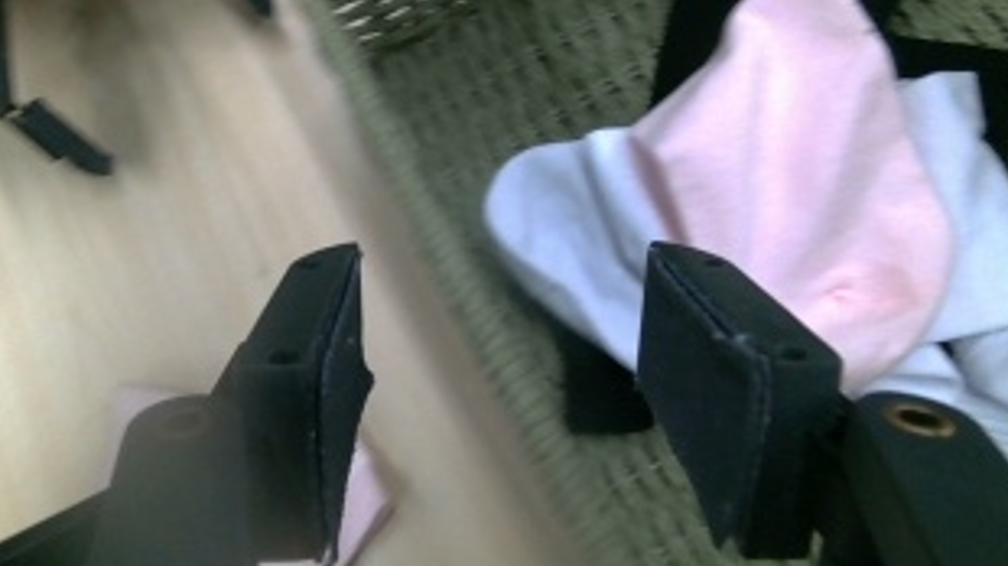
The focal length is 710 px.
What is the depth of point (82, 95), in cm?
31.7
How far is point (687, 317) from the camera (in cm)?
8.7
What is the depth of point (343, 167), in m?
0.29
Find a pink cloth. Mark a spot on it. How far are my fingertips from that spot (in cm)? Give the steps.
Where the fingertips would meet: pixel (497, 297), depth ≈ 11.2 cm
Pink cloth: pixel (778, 161), depth ≈ 20.7 cm
Ahead = object depth - fingertip depth = 20.7 - 11.2 = 9.5 cm
Right of the fingertips ≈ 9.0 cm
Down from the fingertips ≈ -3.4 cm
Straight-line distance = √(ahead² + right² + down²) = √(9.5² + 9.0² + (-3.4)²) = 13.5 cm
